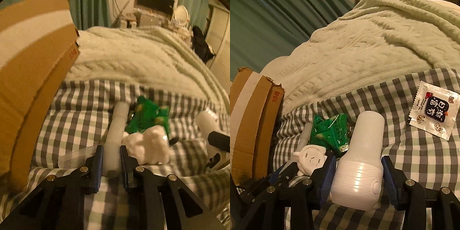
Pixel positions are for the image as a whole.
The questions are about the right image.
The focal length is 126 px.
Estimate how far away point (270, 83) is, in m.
0.24
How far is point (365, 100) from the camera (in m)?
0.18
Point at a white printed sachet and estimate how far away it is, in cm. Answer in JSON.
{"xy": [434, 109], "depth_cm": 13.9}
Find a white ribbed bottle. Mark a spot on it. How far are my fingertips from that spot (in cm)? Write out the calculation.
Where the fingertips would meet: at (359, 159), depth ≈ 12.9 cm
White ribbed bottle: at (365, 152), depth ≈ 10.1 cm
Forward = object depth − fingertip depth = 10.1 − 12.9 = -2.8 cm
Right of the fingertips ≈ 0.5 cm
Down from the fingertips ≈ -1.5 cm
Distance = √(forward² + right² + down²) = √((-2.8)² + 0.5² + (-1.5)²) = 3.2 cm
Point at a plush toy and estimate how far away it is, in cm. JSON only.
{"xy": [310, 158], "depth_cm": 16.2}
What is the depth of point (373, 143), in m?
0.11
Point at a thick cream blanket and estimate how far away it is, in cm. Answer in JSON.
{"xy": [379, 50], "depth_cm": 19.9}
